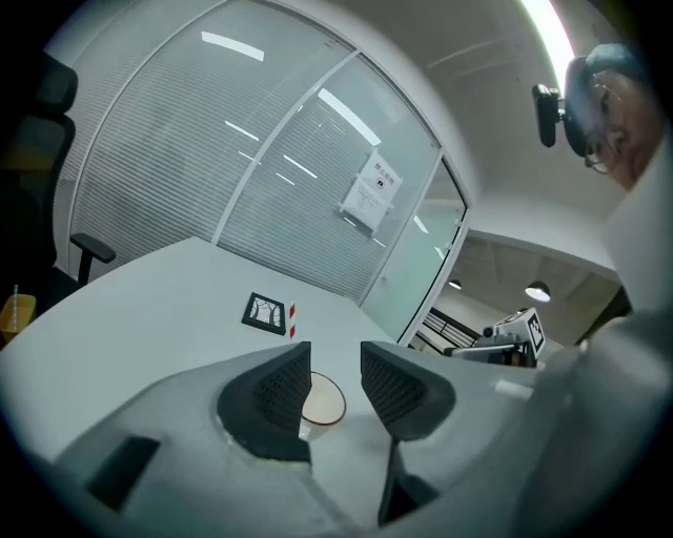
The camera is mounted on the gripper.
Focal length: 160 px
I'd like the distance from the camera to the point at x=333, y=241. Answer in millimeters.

1007 mm.

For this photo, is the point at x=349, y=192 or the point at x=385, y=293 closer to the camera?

The point at x=349, y=192.

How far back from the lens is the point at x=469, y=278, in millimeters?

4250 mm.

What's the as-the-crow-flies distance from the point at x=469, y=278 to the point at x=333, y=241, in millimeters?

5388 mm.

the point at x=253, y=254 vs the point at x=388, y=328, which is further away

The point at x=388, y=328.

